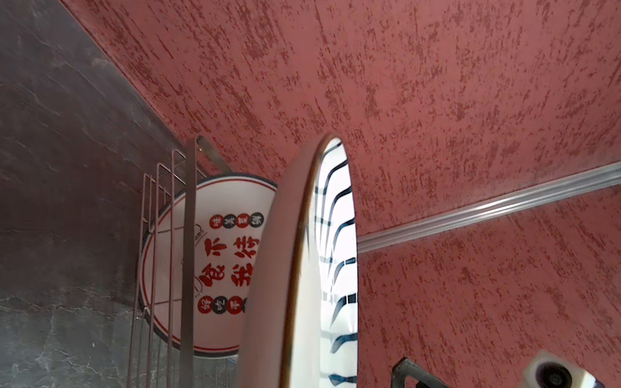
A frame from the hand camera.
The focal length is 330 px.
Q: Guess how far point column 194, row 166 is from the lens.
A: 347 mm from the camera.
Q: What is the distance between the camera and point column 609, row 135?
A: Approximately 805 mm.
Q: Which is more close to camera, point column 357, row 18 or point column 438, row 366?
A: Point column 357, row 18, by the look of it.
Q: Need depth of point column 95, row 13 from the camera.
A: Somewhere near 419 mm.
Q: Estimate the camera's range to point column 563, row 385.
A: Estimated at 275 mm.
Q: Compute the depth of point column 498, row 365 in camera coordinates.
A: Looks like 767 mm.
